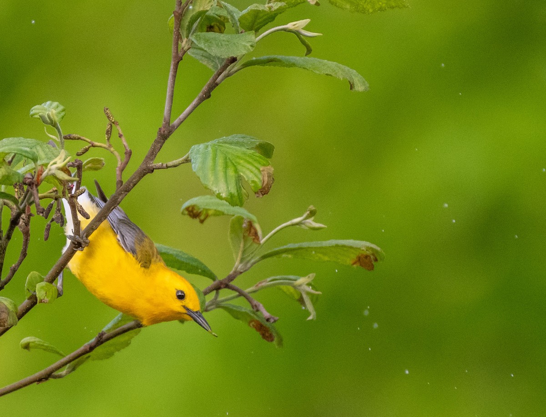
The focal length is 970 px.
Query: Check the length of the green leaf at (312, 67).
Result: 6.3cm.
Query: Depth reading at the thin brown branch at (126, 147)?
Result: 45.7cm.
